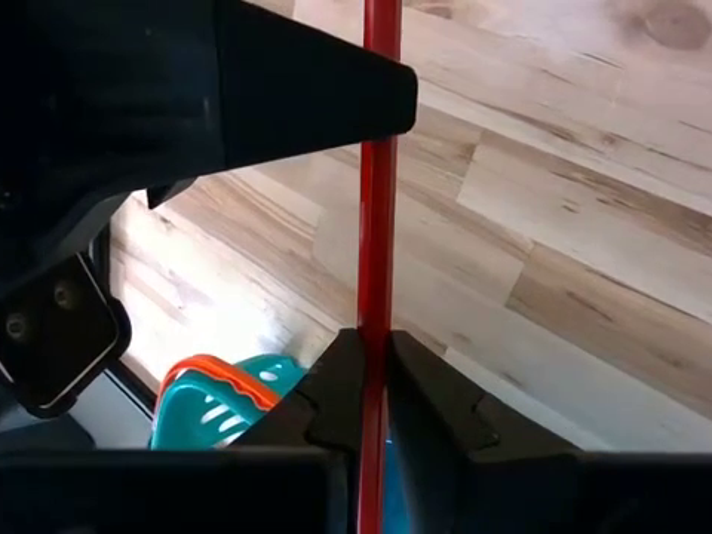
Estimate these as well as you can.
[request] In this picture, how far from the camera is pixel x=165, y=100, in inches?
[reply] 3.2 inches
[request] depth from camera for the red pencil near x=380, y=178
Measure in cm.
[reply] 9.2 centimetres
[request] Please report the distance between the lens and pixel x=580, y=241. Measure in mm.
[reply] 246 millimetres
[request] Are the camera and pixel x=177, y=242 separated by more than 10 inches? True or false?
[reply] true
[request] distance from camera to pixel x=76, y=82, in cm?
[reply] 8.5 centimetres
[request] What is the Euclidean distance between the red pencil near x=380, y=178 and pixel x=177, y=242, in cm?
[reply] 39.8 centimetres
